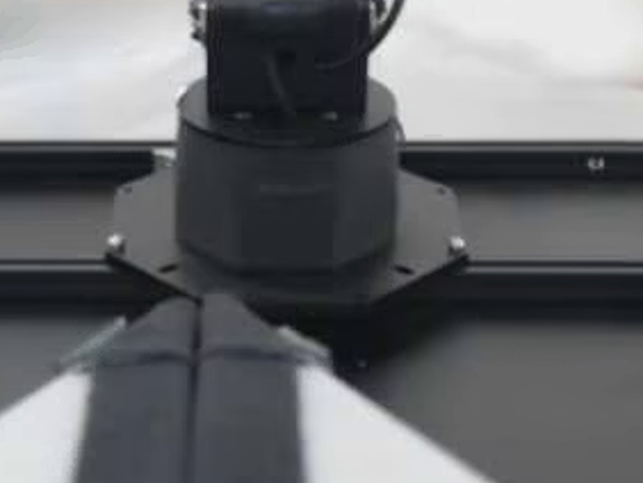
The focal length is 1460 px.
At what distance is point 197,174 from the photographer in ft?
2.457

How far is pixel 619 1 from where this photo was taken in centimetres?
108.7

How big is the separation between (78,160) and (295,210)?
25.7 cm

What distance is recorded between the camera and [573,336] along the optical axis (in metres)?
0.768

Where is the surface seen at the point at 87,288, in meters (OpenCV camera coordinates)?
(-0.127, 0.025, 0.783)

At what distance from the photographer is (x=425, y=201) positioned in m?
0.836

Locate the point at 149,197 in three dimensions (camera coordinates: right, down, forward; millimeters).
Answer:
(-98, -26, 828)

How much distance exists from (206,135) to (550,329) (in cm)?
20.8

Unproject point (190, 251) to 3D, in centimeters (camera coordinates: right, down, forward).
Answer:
(-6.9, 0.5, 76.8)

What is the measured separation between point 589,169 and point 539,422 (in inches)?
12.05

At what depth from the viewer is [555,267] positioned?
0.801 meters

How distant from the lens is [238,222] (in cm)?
74.1

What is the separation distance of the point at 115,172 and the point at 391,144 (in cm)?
25.1

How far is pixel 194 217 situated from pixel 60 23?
34.1cm

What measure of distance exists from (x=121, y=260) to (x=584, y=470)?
264 mm

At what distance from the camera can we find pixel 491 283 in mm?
795

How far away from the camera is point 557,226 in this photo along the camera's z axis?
0.891 metres

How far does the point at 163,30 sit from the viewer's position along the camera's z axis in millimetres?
1055
